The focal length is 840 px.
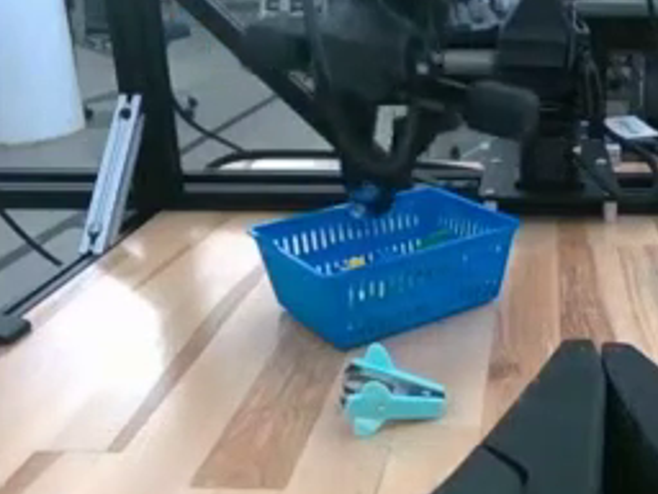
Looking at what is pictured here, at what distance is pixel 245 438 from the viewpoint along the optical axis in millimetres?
447

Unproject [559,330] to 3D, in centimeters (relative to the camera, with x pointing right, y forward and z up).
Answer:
(14.7, 52.2, -5.4)

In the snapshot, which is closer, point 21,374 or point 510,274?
point 21,374

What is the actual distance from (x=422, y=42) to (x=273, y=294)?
222 mm

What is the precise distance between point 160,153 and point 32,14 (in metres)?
3.288

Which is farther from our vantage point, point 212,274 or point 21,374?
point 212,274

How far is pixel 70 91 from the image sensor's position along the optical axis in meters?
3.920

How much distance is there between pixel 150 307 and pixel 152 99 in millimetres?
246

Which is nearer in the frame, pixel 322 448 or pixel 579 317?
pixel 322 448

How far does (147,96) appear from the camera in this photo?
0.788m

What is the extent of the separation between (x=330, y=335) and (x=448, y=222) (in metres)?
0.147

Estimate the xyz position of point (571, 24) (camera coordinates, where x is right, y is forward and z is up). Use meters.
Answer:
(0.201, 0.671, 0.186)

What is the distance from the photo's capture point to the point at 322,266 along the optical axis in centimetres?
60.6

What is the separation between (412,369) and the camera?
49.6cm

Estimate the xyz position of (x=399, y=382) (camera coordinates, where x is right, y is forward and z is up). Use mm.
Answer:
(39, 450, -72)

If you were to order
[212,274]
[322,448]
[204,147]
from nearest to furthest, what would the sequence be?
[322,448]
[212,274]
[204,147]

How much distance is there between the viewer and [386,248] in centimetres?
62.7

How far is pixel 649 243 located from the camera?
0.645m

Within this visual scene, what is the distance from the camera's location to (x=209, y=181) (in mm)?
846

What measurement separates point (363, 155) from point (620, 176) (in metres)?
0.332

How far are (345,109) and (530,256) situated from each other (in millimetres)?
210

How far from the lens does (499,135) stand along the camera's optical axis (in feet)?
1.648

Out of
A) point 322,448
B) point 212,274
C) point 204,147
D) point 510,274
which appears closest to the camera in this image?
point 322,448
